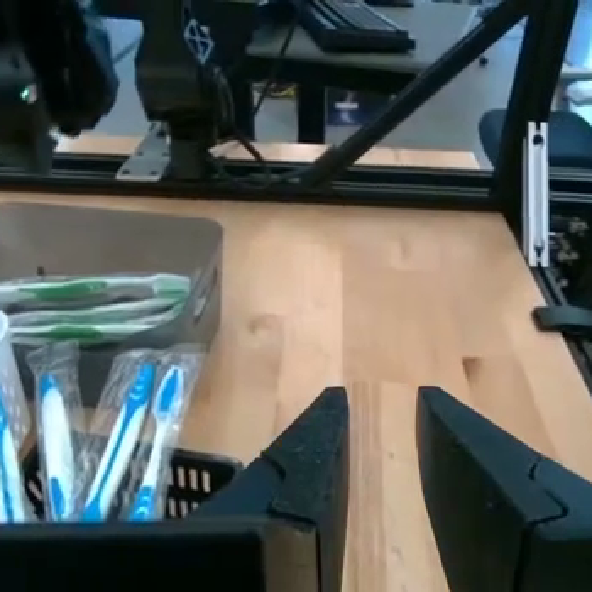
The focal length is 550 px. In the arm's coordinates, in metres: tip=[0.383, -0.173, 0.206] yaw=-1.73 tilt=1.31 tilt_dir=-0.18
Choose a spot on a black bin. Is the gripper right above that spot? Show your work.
Black bin: at (193, 481)
Where the gripper would land: below the image
Offset right in the image ~ -0.069 m
Offset up in the image ~ 0.105 m
Image right, in the arm's axes = (cos(yaw), sin(yaw)) = (cos(-1.73), sin(-1.73)) = (-0.159, -0.987)
Image up, in the arm's axes = (-sin(yaw), cos(yaw)) = (0.987, -0.159)
Move = offset right * image right + offset up * image up = -0.069 * (-0.159, -0.987) + 0.105 * (0.987, -0.159) = (0.115, 0.051) m
New position = tip + move = (0.383, -0.173) + (0.115, 0.051) = (0.498, -0.122) m
Length of the move = sqrt(0.115**2 + 0.051**2) = 0.126 m
Lined up (within 0.02 m)? 0.126 >= 0.02, so no
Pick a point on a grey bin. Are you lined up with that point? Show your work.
Grey bin: at (78, 295)
Where the gripper would land: below the image
Offset right in the image ~ -0.186 m
Offset up in the image ~ 0.260 m
Image right, in the arm's axes = (cos(yaw), sin(yaw)) = (cos(-1.73), sin(-1.73)) = (-0.159, -0.987)
Image up, in the arm's axes = (-sin(yaw), cos(yaw)) = (0.987, -0.159)
Move = offset right * image right + offset up * image up = -0.186 * (-0.159, -0.987) + 0.260 * (0.987, -0.159) = (0.286, 0.142) m
New position = tip + move = (0.383, -0.173) + (0.286, 0.142) = (0.669, -0.031) m
Length of the move = sqrt(0.286**2 + 0.142**2) = 0.319 m
Lined up (within 0.02 m)? 0.319 >= 0.02, so no
